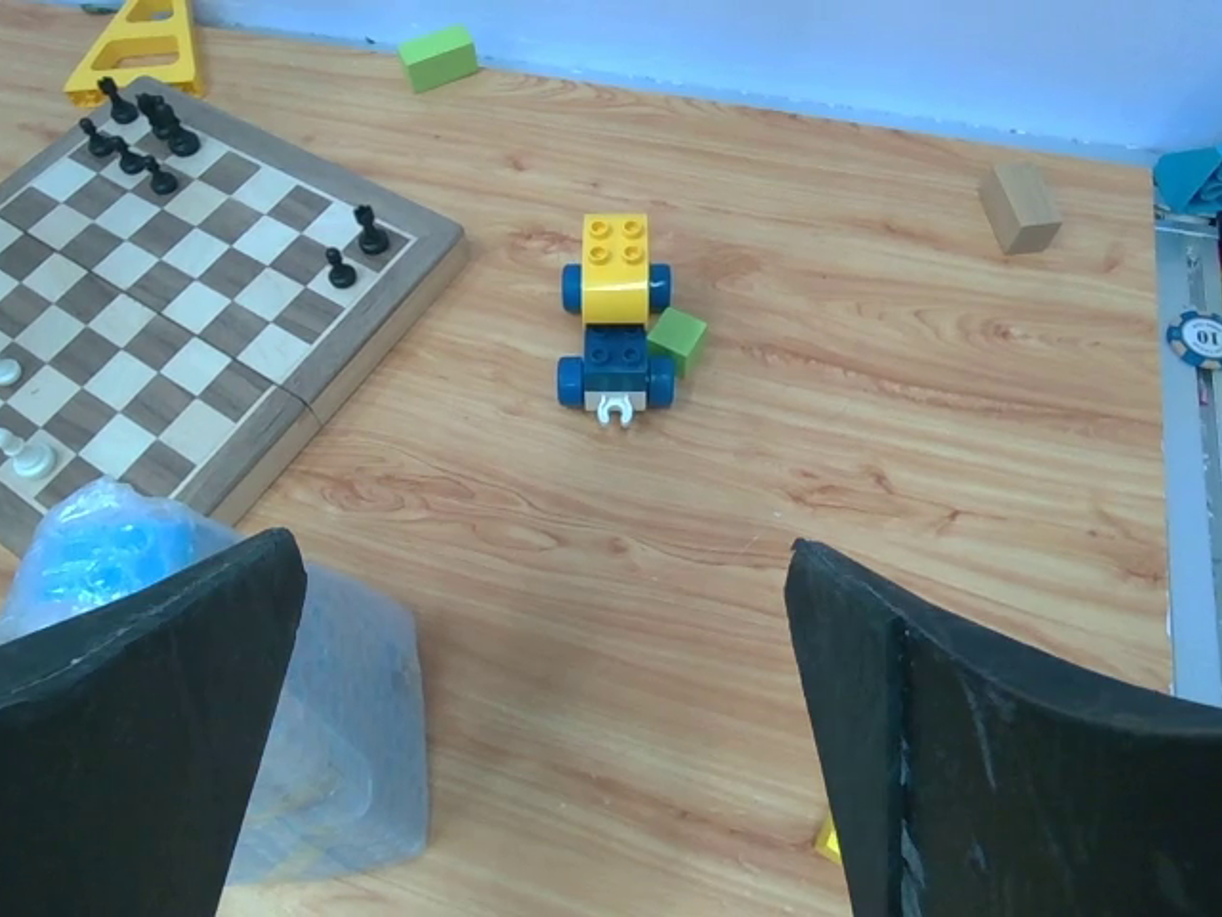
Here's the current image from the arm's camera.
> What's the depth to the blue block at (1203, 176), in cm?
49.8
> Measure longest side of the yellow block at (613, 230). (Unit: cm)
5.5
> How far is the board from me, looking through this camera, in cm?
46.4
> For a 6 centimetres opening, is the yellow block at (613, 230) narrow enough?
Yes
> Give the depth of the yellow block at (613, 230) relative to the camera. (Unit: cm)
39.9
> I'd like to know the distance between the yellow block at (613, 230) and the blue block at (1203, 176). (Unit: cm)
38.6
